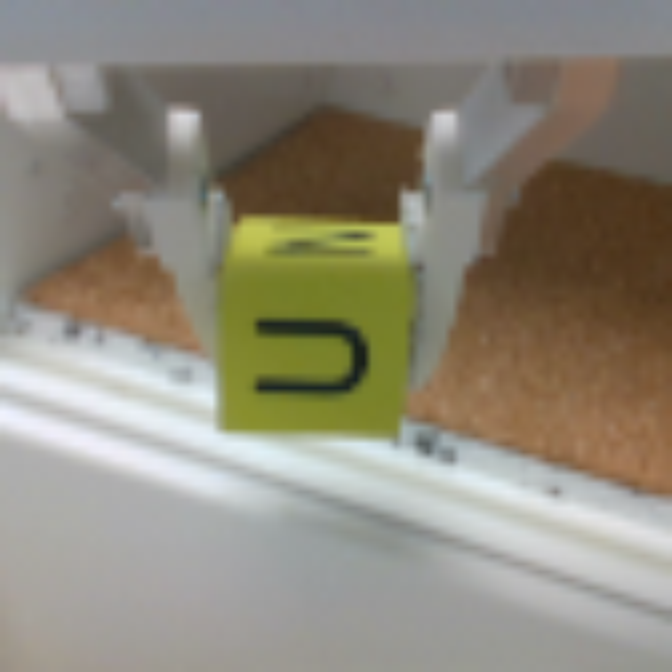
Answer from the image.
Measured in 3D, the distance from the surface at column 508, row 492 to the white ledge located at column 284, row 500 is 5.8 cm.
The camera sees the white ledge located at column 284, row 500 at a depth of 21.7 cm.
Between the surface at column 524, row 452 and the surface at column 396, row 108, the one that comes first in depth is the surface at column 524, row 452.
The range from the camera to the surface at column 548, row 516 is 21.5 cm.
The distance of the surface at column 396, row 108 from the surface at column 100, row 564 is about 26.8 cm.
